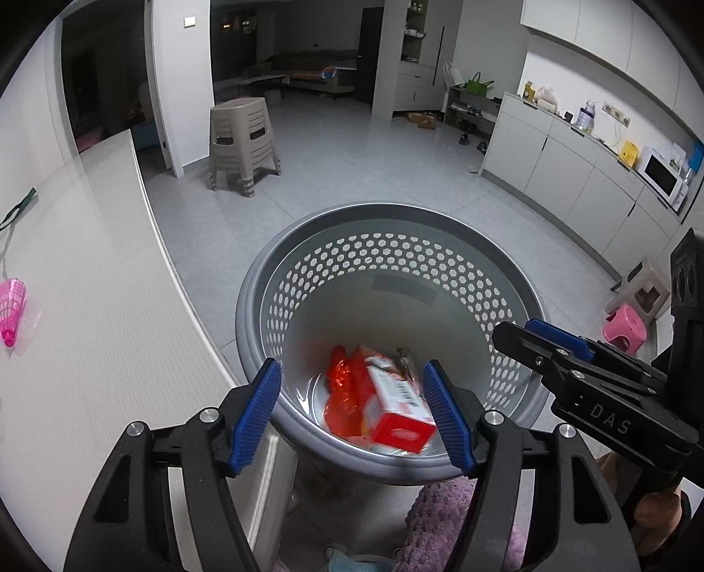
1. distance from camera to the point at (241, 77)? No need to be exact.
4.3 m
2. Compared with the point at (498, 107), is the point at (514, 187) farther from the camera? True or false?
False
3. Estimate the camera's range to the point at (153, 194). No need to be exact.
1.6 m
